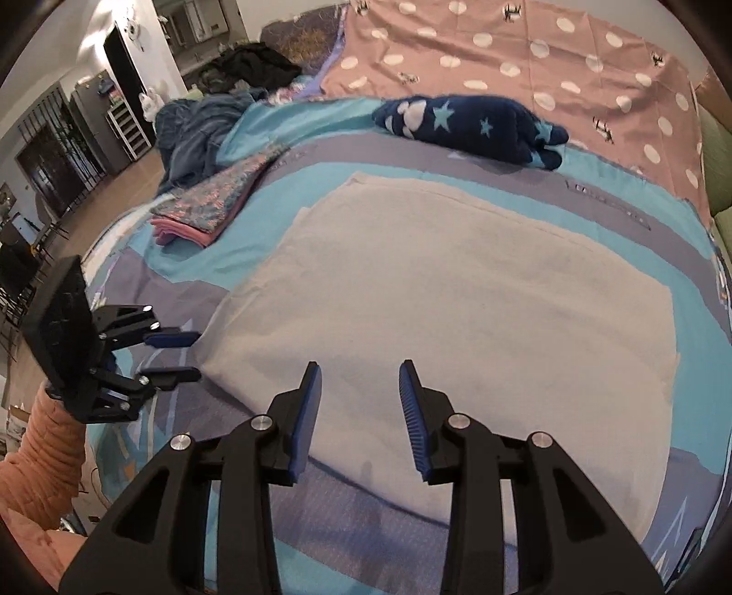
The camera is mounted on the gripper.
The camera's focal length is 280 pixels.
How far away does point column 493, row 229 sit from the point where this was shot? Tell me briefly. Approximately 27.8 cm.
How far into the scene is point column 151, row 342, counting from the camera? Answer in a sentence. The camera is 19.8 cm from point column 151, row 342.
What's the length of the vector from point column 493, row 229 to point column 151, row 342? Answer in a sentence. They're about 36.2 cm apart.
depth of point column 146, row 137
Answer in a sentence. The camera is 259.7 cm from point column 146, row 137.
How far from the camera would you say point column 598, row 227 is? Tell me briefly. About 25.8 cm from the camera.
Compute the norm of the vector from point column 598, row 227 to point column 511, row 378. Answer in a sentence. It's about 24.9 cm.
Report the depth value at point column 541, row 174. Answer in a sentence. I'd estimate 33.1 cm.
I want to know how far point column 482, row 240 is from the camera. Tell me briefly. Roughly 27.2 cm.
